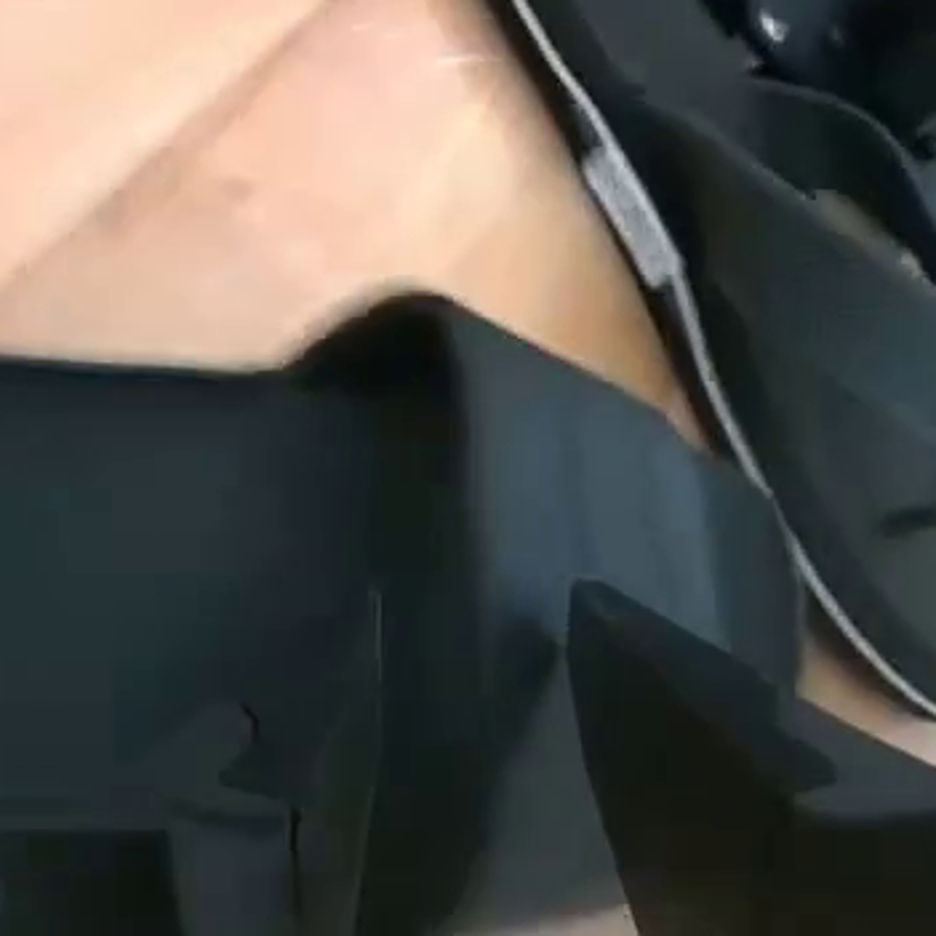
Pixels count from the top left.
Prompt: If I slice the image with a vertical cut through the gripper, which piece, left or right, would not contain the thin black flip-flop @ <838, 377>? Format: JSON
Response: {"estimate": "left"}

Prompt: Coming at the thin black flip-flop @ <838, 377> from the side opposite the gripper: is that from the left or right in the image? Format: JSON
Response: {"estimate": "right"}

